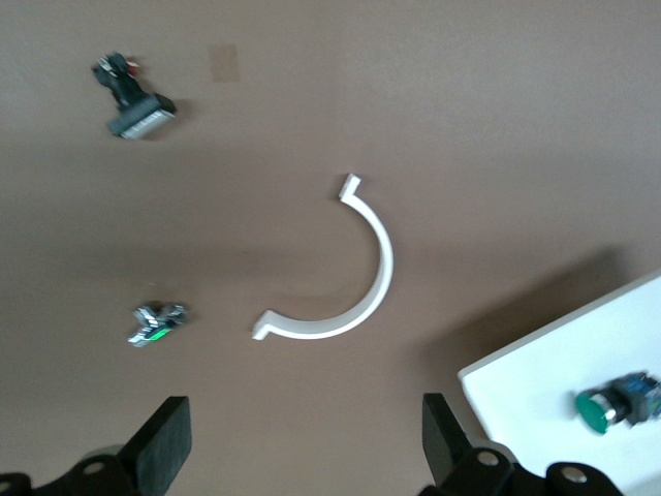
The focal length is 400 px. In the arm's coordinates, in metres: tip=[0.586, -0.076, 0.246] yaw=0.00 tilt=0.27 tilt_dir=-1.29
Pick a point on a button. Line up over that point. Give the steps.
Button: pixel (608, 405)
Spot straight below the gripper: (303, 230)
Offset right in the image ≈ 0.296 m
Offset up in the image ≈ -0.168 m
Image right, in the arm's axes = (cos(yaw), sin(yaw)) = (cos(0.00), sin(0.00)) = (1.000, 0.000)
Image up, in the arm's axes = (-sin(yaw), cos(yaw)) = (0.000, 1.000)
Move = offset right × image right + offset up × image up = 0.296 × (1.000, 0.000) + (-0.168) × (0.000, 1.000) = (0.296, -0.168) m
Goal = tip + move = (0.586, -0.076) + (0.296, -0.168) = (0.882, -0.244) m
Length of the move = √(0.296² + (-0.168)²) = 0.340 m
Lined up to begin with (within 0.02 m)? 0.340 ≥ 0.02, so no
